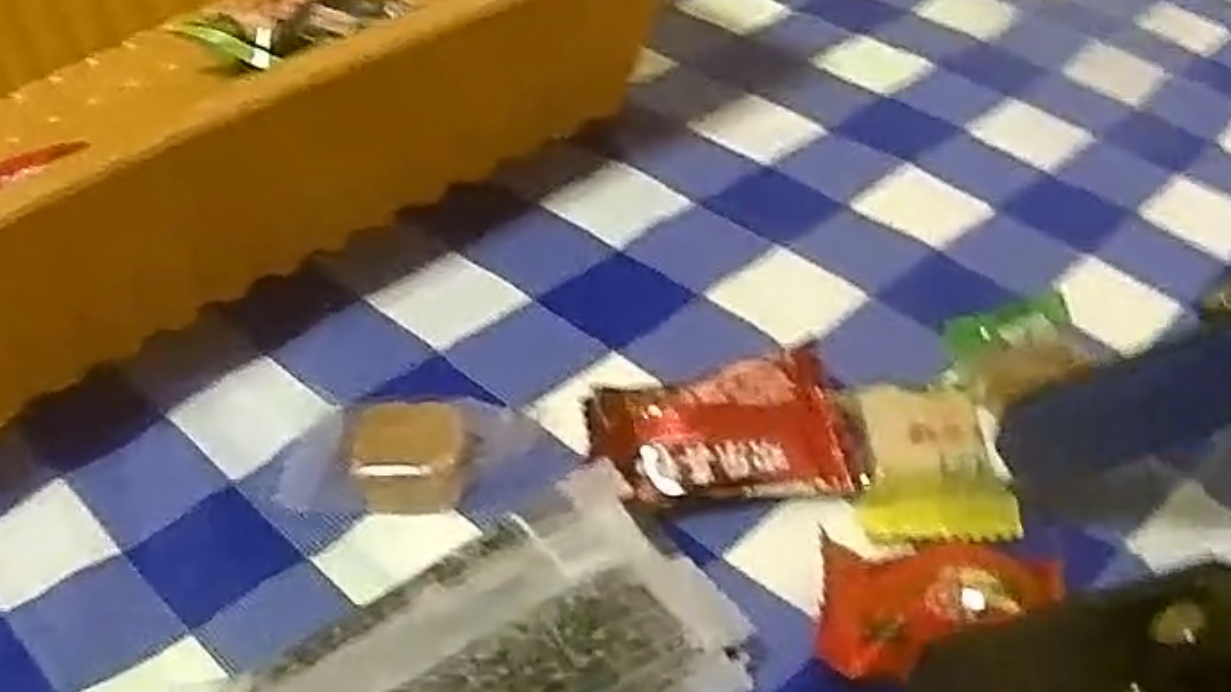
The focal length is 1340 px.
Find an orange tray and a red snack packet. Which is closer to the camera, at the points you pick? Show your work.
Orange tray: at (8, 24), depth ≈ 41.2 cm
Red snack packet: at (763, 428), depth ≈ 25.5 cm
Depths: 25.5 < 41.2
Closer to the camera: red snack packet
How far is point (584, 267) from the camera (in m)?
0.317
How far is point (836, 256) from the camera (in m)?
0.311
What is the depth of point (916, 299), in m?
0.296
